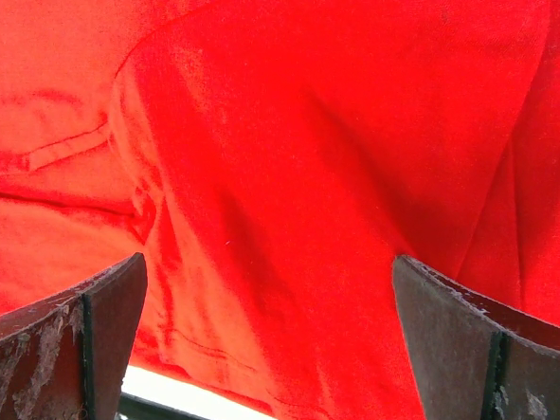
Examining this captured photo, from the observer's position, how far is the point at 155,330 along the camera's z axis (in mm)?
237

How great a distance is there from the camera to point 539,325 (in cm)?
8.5

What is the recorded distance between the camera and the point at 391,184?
15.9 cm

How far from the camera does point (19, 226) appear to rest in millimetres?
272

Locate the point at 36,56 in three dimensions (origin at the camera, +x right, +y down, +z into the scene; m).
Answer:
(-0.135, -0.085, 0.225)

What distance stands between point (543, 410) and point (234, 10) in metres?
0.16

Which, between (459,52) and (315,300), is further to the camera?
(315,300)

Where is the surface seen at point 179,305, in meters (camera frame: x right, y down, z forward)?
(-0.054, 0.052, 0.222)

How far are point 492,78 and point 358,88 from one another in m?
0.04

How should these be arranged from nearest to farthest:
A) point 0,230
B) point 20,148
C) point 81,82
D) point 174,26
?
point 174,26
point 81,82
point 20,148
point 0,230

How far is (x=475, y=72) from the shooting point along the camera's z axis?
0.14m

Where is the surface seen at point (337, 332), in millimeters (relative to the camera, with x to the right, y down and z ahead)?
(26, 55, 184)

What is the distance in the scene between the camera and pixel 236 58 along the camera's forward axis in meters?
0.17

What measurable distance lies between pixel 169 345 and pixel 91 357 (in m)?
0.14

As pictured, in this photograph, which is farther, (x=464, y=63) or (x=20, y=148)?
(x=20, y=148)

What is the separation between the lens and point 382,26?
14.5 centimetres

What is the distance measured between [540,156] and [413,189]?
42 mm

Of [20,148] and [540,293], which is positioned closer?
[540,293]

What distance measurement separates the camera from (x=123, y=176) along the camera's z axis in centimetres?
22.0

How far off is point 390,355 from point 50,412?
0.14m

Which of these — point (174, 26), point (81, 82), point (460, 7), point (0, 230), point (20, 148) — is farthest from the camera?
point (0, 230)

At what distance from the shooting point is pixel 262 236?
0.19m

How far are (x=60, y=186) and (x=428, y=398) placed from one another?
229 millimetres
